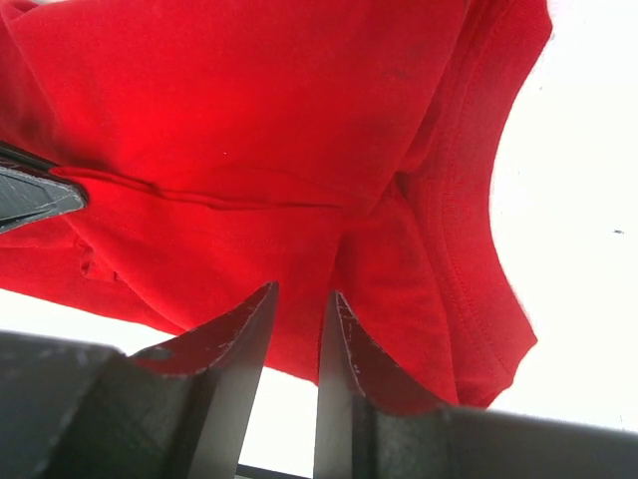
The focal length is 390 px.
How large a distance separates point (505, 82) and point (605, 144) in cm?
4.6

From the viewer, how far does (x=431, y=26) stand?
0.446ft

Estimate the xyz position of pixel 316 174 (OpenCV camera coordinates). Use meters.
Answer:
(-0.002, -0.030, 0.167)

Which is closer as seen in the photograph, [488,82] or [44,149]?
[488,82]

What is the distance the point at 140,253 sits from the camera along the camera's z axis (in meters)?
0.19

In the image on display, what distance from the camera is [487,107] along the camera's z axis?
15.2 centimetres

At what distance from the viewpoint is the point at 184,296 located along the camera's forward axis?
18.4 centimetres

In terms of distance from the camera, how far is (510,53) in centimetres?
14.2

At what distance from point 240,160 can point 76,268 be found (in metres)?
0.13

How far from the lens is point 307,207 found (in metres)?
0.17

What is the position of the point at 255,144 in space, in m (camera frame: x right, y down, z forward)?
(-0.028, -0.044, 0.171)

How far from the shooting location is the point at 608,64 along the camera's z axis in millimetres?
139

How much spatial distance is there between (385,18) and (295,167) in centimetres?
6.6

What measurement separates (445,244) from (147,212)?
0.467 ft

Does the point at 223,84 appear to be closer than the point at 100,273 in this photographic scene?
Yes

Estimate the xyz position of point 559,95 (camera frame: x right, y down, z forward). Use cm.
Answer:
(9.1, -5.7, 14.7)

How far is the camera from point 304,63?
0.494 ft

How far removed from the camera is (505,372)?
19.0cm

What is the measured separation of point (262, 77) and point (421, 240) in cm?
9.7

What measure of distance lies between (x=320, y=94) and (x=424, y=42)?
4.2 centimetres
